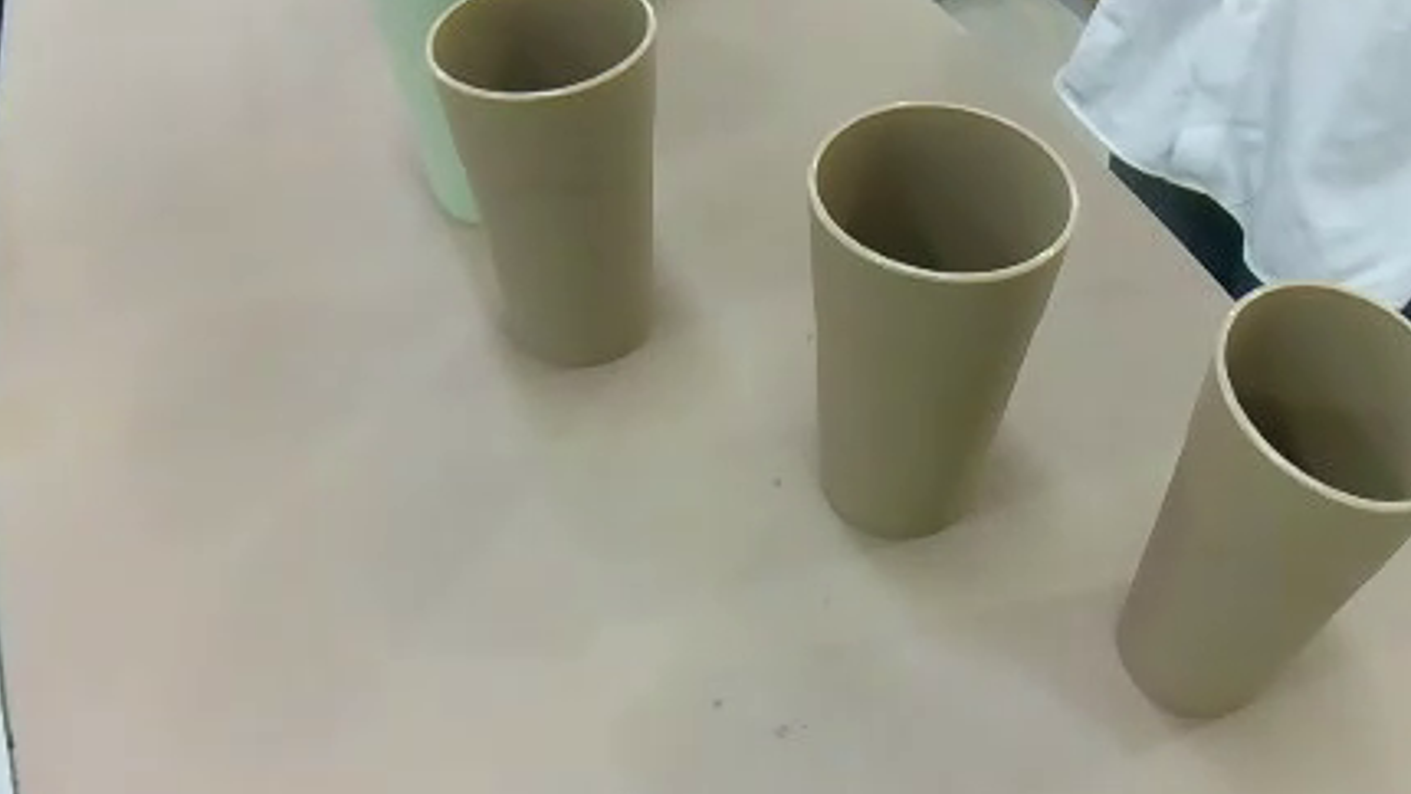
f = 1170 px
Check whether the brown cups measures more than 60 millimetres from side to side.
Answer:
Yes.
